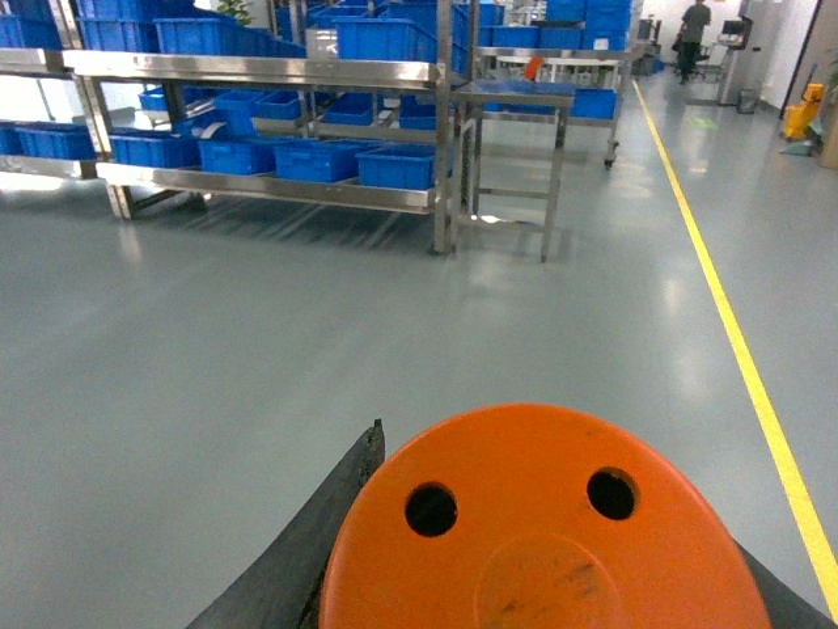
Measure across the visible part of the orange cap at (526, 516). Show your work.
Actual size ≈ 5.3 cm
Edges: (347, 516), (718, 516)
Size in pixels = 718 - 347 = 371 px
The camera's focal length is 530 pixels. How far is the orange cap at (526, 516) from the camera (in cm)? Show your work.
Distance from the camera = focal length × actual size / size in pixels = 530 × 5.3 / 371 = 7.6 cm
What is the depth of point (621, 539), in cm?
7.2
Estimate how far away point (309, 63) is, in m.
2.288
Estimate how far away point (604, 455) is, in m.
0.072
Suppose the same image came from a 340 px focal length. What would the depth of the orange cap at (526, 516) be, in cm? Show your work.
Distance from the camera = focal length × actual size / size in pixels = 340 × 5.3 / 371 = 4.9 cm
